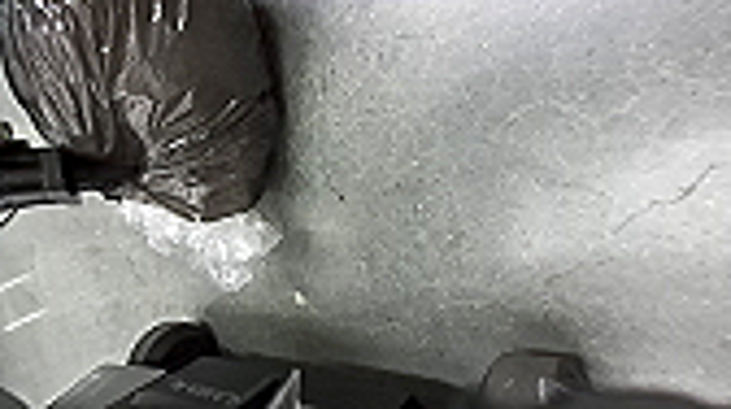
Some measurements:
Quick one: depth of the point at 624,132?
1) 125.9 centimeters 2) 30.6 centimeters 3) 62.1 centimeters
2
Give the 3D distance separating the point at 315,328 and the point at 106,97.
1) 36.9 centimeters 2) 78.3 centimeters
1
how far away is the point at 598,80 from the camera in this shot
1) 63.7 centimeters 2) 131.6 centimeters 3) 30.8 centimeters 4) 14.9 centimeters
3
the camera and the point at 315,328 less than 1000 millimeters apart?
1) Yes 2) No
1
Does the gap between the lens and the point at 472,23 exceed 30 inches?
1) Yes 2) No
2
